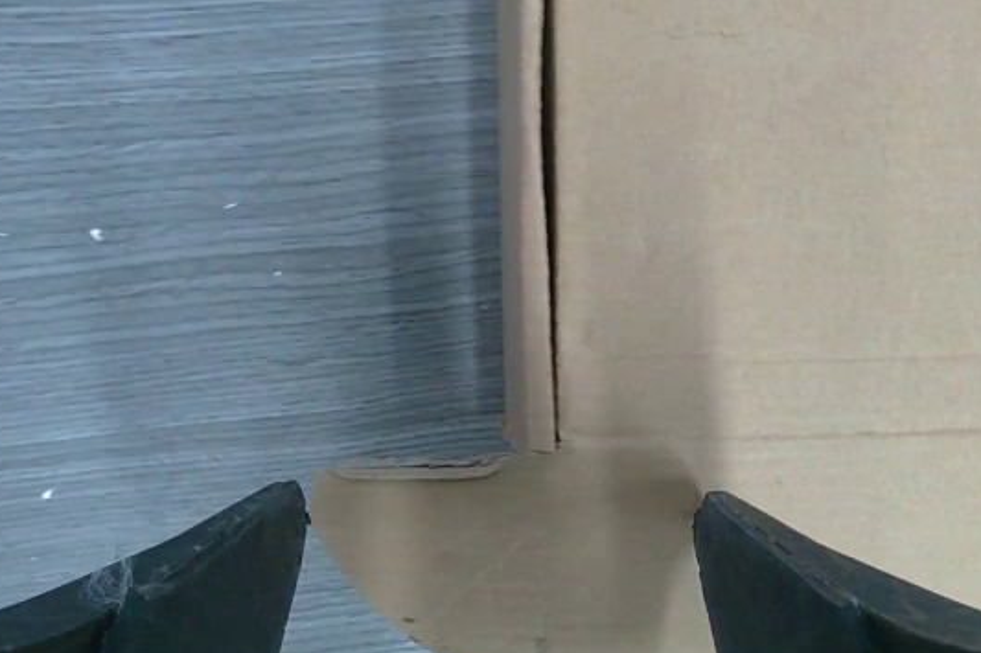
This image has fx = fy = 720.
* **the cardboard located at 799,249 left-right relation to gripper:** right
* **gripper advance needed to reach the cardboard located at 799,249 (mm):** 41
